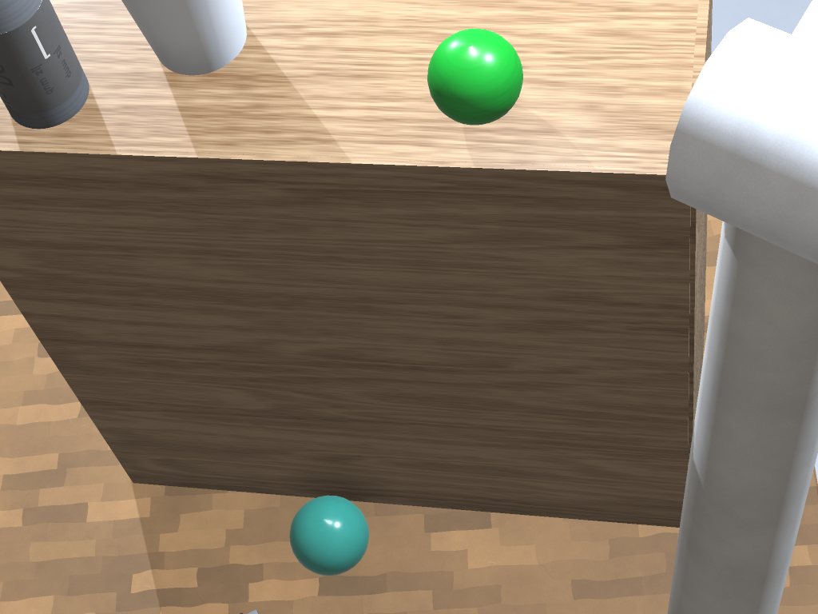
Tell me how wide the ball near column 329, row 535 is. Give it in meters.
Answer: Approximately 0.06 meters
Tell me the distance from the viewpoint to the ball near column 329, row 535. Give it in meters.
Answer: Approximately 1.28 meters
